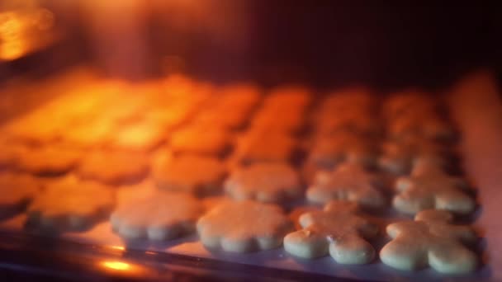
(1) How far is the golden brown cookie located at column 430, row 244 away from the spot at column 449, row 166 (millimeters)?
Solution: 113
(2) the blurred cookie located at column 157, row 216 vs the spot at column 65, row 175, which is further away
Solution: spot at column 65, row 175
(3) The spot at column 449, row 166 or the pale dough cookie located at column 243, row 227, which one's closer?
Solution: pale dough cookie located at column 243, row 227
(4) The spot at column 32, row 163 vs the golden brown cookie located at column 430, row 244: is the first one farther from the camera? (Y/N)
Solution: Y.
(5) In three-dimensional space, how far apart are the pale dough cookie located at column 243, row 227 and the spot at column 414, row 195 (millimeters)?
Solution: 118
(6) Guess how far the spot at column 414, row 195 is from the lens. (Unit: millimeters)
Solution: 457
